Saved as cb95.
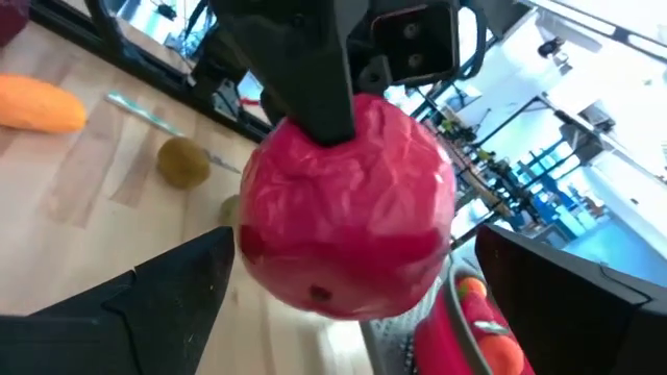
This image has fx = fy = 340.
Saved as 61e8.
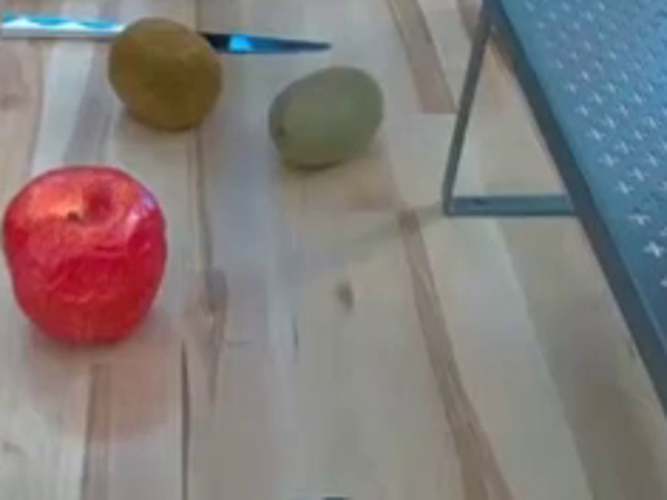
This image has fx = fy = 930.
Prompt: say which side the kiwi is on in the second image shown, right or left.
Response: Left

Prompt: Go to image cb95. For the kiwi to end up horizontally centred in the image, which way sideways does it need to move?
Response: Right

